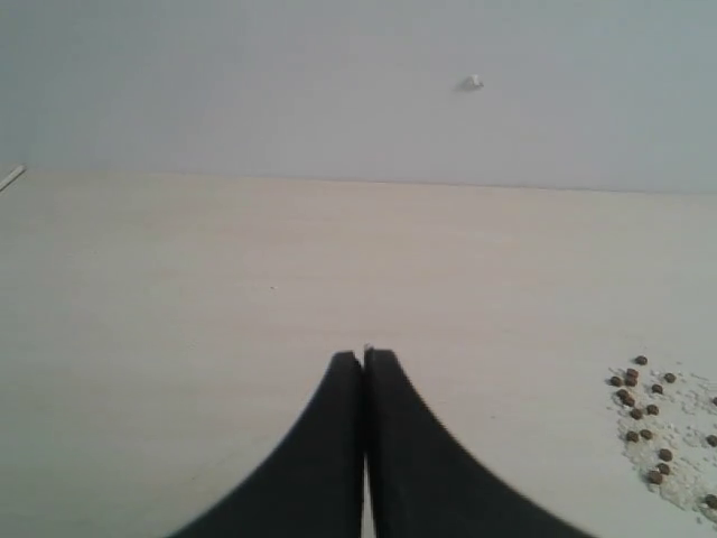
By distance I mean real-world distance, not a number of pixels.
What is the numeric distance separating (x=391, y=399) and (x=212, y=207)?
55.7cm

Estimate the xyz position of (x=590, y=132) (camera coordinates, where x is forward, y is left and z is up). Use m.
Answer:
(0.648, -0.273, 0.130)

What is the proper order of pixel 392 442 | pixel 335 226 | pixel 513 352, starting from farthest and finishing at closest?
pixel 335 226, pixel 513 352, pixel 392 442

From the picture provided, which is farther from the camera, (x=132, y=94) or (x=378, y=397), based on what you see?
(x=132, y=94)

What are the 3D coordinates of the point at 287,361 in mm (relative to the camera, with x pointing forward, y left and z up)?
(416, 52, -88)

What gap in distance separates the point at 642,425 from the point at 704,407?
5.5 cm

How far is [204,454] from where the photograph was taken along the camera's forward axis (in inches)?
13.58

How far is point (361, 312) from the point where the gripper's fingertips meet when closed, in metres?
0.351

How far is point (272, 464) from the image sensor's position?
75mm

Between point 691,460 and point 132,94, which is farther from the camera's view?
point 132,94

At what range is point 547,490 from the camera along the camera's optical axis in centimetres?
33.2

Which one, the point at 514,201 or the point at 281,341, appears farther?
the point at 514,201

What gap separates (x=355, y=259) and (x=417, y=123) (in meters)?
0.201

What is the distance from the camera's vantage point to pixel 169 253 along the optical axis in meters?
0.537

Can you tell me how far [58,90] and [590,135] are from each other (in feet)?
2.004

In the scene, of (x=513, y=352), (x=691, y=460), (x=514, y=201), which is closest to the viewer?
(x=691, y=460)

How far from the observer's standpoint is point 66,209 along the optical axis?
0.606m

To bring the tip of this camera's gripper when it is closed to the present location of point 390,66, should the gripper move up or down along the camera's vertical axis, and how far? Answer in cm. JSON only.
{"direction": "up", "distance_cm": 22.6}

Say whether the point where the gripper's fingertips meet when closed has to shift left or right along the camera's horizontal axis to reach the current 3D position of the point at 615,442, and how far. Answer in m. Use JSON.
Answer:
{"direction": "right", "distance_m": 0.168}

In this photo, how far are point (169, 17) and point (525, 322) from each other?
0.463 m

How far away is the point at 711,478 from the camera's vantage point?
343 millimetres

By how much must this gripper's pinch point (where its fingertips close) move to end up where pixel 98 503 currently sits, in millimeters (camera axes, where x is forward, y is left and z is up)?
(195, 148, -115)

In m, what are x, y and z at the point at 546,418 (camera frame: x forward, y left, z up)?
(0.379, -0.129, -0.119)

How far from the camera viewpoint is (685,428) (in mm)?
376

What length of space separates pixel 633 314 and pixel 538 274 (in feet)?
0.287

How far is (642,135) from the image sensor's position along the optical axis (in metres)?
0.647

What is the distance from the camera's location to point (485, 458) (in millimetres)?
349
